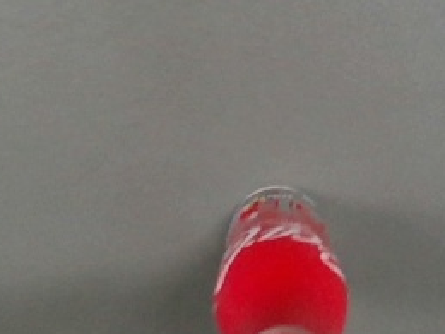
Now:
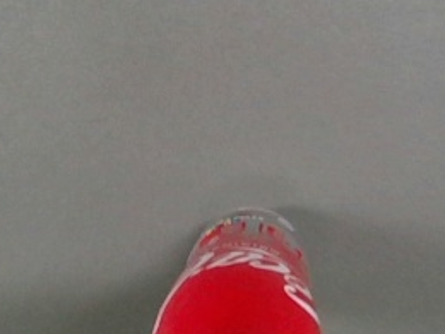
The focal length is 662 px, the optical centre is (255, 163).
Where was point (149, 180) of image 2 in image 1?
[183, 178]
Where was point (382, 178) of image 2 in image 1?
[397, 172]
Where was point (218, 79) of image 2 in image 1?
[244, 85]
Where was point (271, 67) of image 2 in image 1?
[293, 72]
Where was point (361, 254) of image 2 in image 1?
[379, 242]
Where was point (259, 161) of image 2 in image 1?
[283, 159]
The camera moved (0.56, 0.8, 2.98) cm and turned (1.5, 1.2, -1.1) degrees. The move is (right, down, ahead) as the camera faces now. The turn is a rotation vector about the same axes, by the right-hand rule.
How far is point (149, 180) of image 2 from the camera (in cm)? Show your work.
Same point in image 1: (183, 178)
Lens distortion: small
Without the rotation = (183, 178) rotated by (-1.5, -1.2, 1.1) degrees = (168, 194)
Parallax in x = 168 - 149 = 19 px
Pixels from centre = 168 - 255 = -87 px
Depth = (focal length * move right - pixels from centre * move ahead) / parallax = (662 * 0.56 - (-87) * 2.98) / 19 = (370.72 - (-259.26)) / 19 = 629.98 / 19 = 33.2 cm
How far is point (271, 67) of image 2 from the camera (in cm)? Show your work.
Same point in image 1: (293, 72)
Lens distortion: small
Without the rotation = (293, 72) rotated by (-1.5, -1.2, 1.1) degrees = (281, 90)
Parallax in y = 90 - 67 = 23 px
Pixels from centre = 90 - 163 = -73 px
Depth = (focal length * move down - pixels from centre * move ahead) / parallax = (662 * 0.8 - (-73) * 2.98) / 23 = (529.6 - (-217.54)) / 23 = 747.14 / 23 = 32.5 cm
